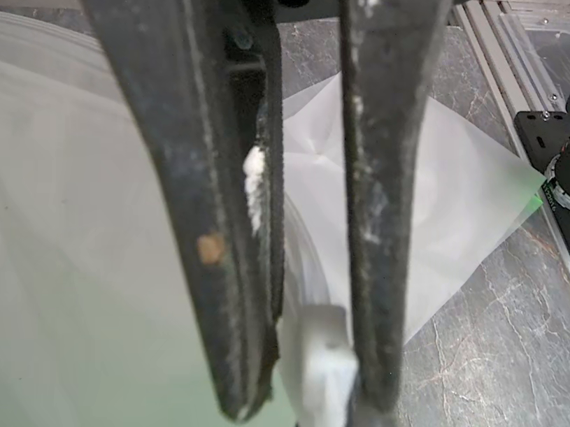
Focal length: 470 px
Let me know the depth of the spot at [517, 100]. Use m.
0.531 meters
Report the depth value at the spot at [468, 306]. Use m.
0.405 meters
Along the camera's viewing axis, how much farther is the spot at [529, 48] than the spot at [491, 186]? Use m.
0.137 meters
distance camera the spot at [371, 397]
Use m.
0.084 meters
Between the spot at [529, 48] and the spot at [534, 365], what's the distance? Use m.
0.401 meters
